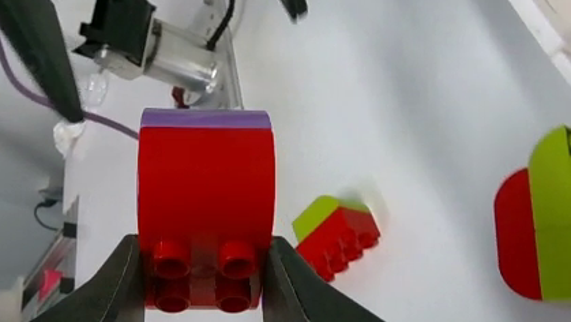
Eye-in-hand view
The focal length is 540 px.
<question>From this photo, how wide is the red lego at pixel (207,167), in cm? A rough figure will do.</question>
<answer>3 cm</answer>
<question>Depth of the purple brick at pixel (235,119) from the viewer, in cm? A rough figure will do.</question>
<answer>13 cm</answer>
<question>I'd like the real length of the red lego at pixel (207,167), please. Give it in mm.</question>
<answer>48 mm</answer>
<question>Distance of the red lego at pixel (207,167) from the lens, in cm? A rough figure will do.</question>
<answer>12 cm</answer>
